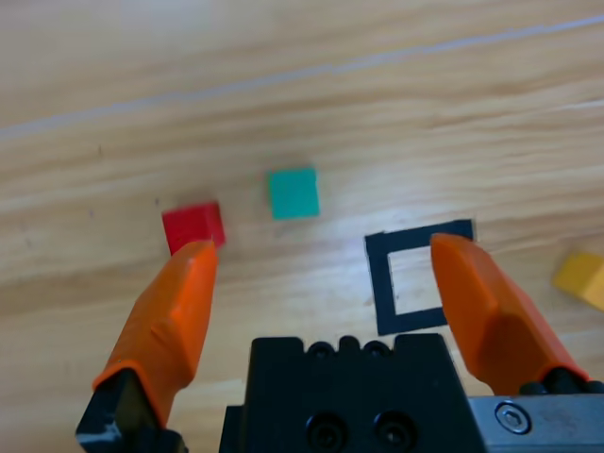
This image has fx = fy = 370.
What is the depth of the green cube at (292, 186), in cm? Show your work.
Physical span ≈ 4.1 cm
Opposite edges: (291, 168), (295, 218)
Span in pixels = √((295 − 291)² + (218 − 168)²) = 50 px
Depth = focal length × physical span ÷ span in pixels = 370 × 4.1 ÷ 50 = 30.3 cm
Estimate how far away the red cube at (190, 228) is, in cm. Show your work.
Physical span ≈ 5.1 cm
Opposite edges: (165, 234), (221, 222)
Span in pixels = √((221 − 165)² + (234 − 222)²) = 57 px
Depth = focal length × physical span ÷ span in pixels = 370 × 5.1 ÷ 57 = 33.1 cm
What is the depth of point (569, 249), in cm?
34.6
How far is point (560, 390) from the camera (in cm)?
7.9
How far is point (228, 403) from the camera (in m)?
0.39
